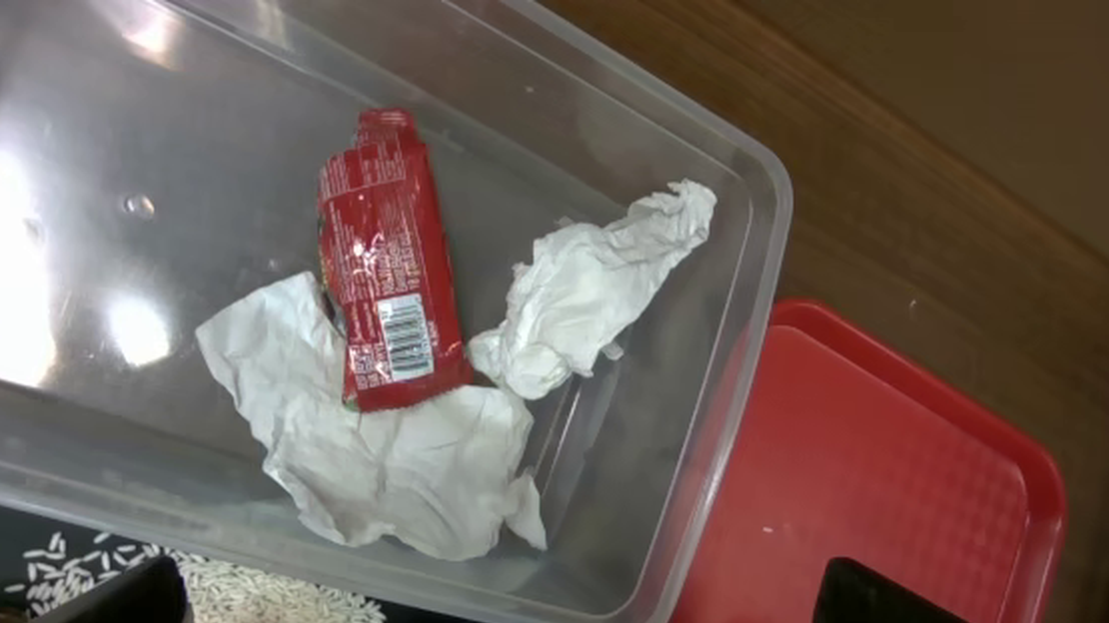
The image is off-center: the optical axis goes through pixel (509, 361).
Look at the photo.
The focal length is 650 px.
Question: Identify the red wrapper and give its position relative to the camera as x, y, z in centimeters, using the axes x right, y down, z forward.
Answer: (-4.4, -3.9, 24.9)

